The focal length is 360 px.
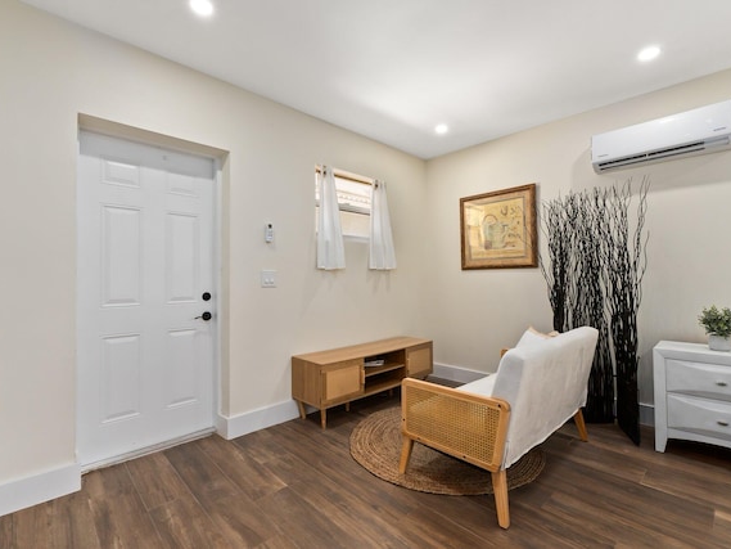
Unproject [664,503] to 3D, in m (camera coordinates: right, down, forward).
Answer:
(1.53, 1.17, 1.90)

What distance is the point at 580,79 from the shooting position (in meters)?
2.76

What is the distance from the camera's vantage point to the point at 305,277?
3.19 metres

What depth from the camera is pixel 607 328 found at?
3064mm

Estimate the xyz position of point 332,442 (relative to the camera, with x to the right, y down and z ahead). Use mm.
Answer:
(-244, 1213, 2607)

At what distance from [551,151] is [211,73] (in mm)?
3031

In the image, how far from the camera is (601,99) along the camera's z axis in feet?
10.1

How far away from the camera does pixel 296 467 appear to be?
88.7 inches

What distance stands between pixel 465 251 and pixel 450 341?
1065 millimetres

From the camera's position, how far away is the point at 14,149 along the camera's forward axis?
184cm

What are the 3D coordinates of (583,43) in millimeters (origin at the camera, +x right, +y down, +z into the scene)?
(1377, -1461, 2330)

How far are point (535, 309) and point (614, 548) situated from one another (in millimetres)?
2262

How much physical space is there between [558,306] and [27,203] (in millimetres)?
3749

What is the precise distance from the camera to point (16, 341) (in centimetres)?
184

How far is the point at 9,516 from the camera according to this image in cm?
176

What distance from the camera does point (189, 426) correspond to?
8.71 ft

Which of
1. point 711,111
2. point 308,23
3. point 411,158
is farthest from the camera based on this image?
point 411,158

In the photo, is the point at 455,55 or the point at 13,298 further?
the point at 455,55

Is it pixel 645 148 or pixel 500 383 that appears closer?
pixel 500 383

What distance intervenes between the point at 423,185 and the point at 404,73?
6.41ft

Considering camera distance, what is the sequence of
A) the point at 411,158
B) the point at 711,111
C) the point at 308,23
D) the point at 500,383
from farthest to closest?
the point at 411,158
the point at 711,111
the point at 308,23
the point at 500,383

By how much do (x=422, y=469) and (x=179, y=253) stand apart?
2.20 meters
